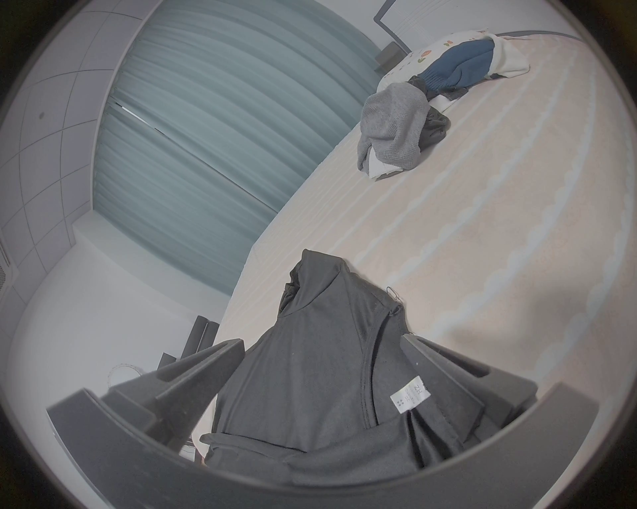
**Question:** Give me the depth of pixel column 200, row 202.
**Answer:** 153.8 centimetres.

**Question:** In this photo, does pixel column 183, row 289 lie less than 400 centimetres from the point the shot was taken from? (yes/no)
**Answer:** Yes.

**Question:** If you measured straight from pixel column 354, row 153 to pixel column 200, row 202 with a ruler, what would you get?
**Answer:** 166.7 centimetres.

